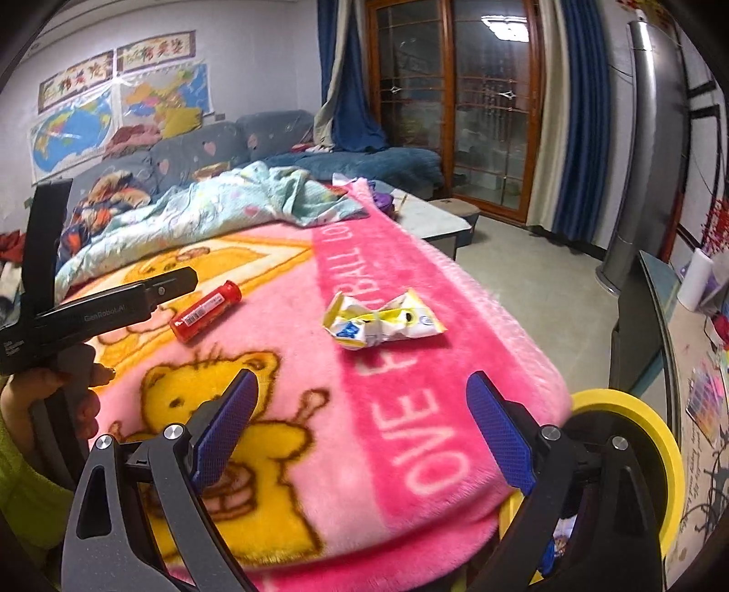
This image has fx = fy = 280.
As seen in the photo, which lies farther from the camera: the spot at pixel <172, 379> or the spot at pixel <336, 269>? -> The spot at pixel <336, 269>.
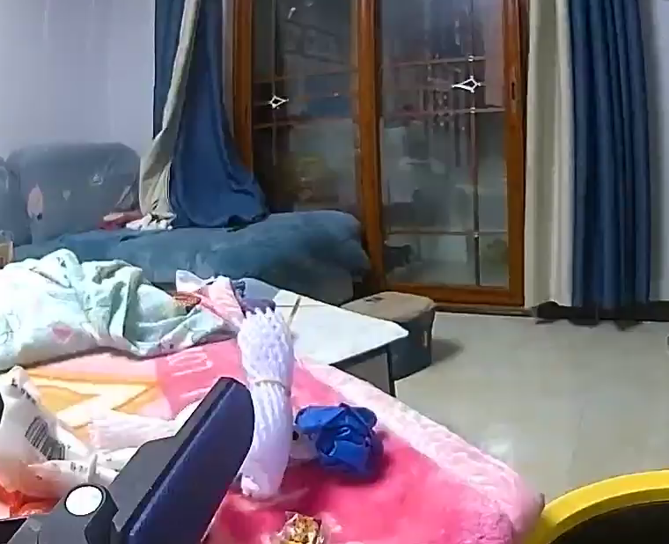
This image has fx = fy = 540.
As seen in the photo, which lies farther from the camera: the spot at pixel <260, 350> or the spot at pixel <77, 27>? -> The spot at pixel <77, 27>.
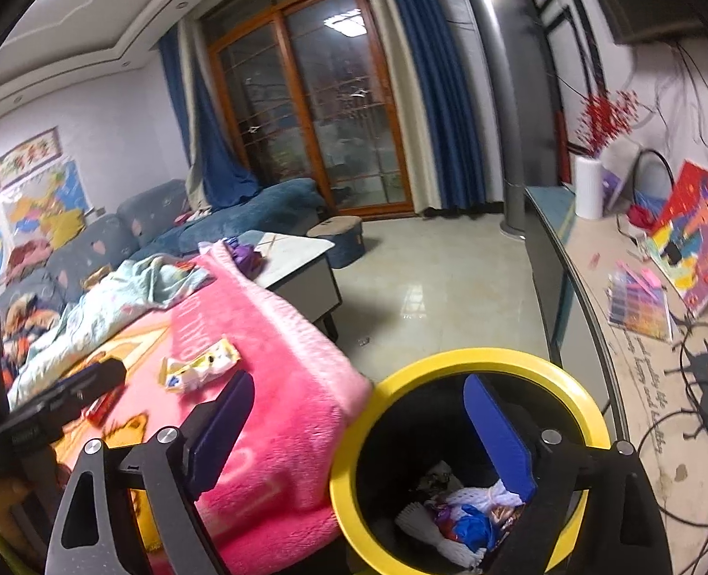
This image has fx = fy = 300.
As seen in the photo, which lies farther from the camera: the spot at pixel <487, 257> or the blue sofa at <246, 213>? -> The blue sofa at <246, 213>.
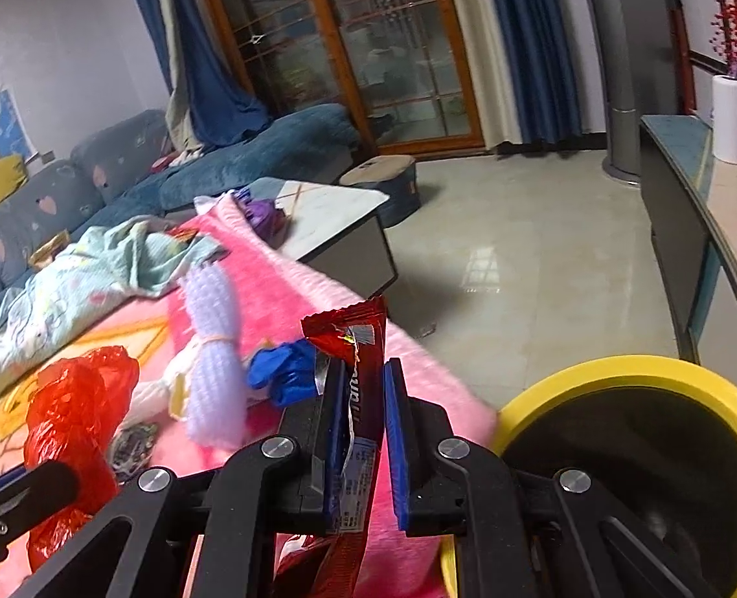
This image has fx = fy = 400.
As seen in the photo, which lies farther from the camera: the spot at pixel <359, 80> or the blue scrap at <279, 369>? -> The spot at pixel <359, 80>.
